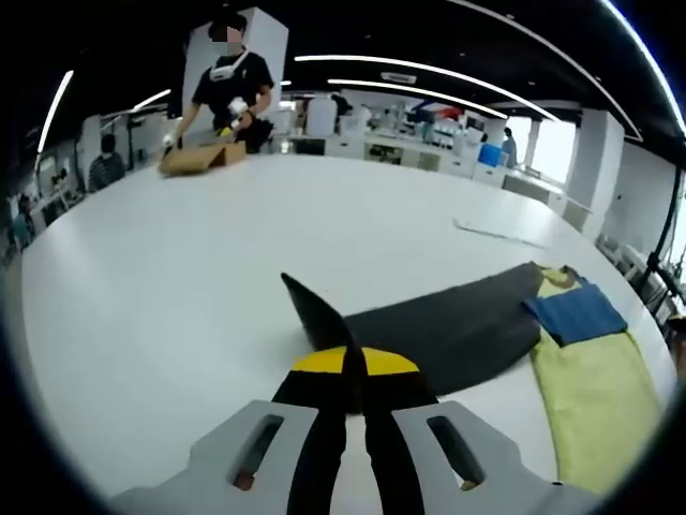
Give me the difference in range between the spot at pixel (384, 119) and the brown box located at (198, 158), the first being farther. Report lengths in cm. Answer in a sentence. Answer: Behind the brown box located at (198, 158), at a greater camera distance, sits the spot at pixel (384, 119), by 487.5cm.
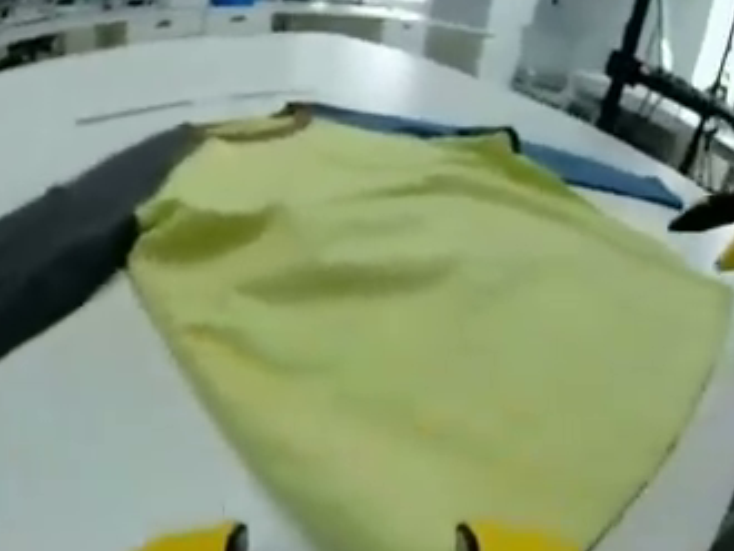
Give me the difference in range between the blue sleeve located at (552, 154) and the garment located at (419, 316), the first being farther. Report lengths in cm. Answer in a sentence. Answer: Behind the garment located at (419, 316), at a greater camera distance, sits the blue sleeve located at (552, 154), by 27.8cm.
